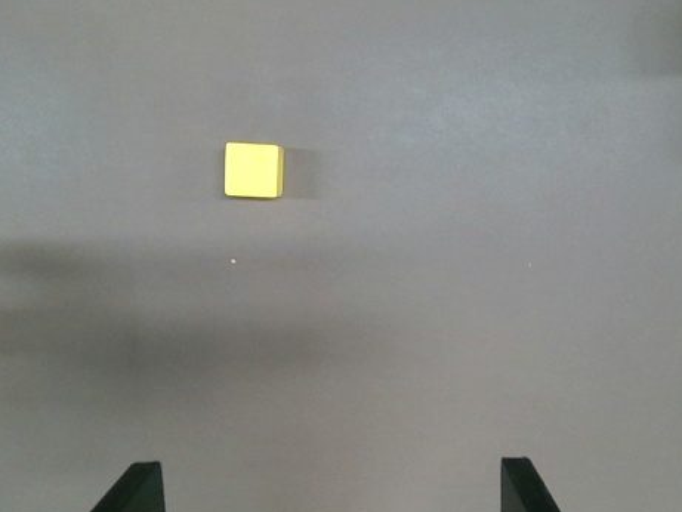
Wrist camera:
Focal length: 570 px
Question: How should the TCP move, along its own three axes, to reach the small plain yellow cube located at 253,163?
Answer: 9.6 centimeters left, then 10.7 centimeters up, then 39.2 centimeters forward

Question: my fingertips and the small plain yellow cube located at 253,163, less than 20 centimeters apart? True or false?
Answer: false

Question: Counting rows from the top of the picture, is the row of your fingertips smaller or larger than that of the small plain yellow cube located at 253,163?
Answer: larger

